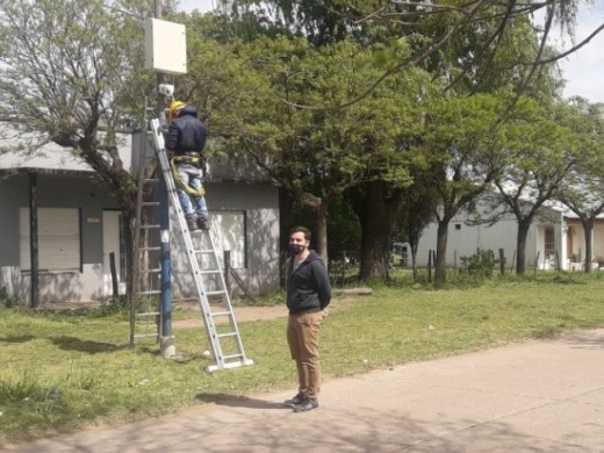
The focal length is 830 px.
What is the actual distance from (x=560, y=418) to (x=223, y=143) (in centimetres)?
1147

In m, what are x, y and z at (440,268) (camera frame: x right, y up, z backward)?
(4.32, -1.32, -25.66)

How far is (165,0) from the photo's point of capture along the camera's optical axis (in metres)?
16.1

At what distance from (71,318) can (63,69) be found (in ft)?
15.8

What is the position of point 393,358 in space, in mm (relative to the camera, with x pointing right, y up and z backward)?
(1196, -1729, -10806)

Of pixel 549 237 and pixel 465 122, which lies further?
pixel 549 237

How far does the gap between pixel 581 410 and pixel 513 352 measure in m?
3.82

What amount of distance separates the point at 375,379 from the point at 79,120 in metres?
8.38

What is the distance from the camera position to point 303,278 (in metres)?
7.94

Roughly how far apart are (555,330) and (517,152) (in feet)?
35.5

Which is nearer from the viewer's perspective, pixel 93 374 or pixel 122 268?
pixel 93 374

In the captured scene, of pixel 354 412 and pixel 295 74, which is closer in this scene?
pixel 354 412

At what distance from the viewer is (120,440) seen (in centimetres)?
687

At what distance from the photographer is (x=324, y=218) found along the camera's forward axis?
2178 cm

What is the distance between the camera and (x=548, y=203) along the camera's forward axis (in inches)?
1440

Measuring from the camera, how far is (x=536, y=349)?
39.2 feet

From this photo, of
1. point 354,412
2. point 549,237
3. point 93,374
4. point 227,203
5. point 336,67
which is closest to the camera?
point 354,412

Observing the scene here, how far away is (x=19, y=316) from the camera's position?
622 inches

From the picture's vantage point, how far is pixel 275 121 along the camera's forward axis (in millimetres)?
18698

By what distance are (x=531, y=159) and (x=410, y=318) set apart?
960cm

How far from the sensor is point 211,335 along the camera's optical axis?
9.84 metres

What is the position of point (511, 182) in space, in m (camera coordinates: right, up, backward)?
(7.45, 1.55, -29.33)

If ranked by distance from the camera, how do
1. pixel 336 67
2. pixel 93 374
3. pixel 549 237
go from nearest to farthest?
pixel 93 374 < pixel 336 67 < pixel 549 237
